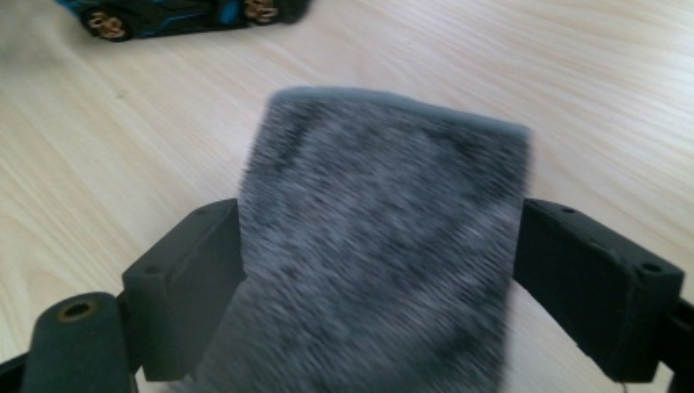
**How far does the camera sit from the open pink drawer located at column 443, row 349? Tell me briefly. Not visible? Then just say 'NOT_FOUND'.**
NOT_FOUND

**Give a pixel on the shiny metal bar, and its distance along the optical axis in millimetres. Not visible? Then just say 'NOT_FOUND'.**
NOT_FOUND

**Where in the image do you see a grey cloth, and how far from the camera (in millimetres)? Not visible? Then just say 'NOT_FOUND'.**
column 385, row 246, 141 mm

